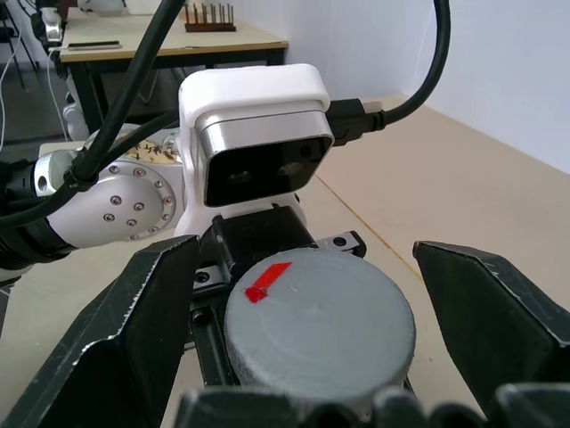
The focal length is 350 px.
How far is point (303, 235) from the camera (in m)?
0.142
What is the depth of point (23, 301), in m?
0.341
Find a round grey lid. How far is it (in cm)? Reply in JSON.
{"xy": [321, 330], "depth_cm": 8.8}
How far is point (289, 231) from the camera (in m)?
0.143
